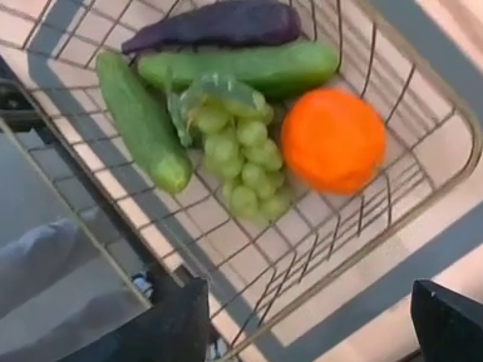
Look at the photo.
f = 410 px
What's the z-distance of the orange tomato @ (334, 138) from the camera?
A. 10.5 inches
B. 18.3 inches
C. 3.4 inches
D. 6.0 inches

A.

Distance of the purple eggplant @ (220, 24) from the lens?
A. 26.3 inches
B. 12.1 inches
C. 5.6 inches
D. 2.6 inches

B.

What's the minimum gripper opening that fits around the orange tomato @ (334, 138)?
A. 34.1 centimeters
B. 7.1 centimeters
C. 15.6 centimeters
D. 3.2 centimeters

B.

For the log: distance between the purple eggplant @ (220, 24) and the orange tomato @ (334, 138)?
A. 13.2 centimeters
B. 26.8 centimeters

A.

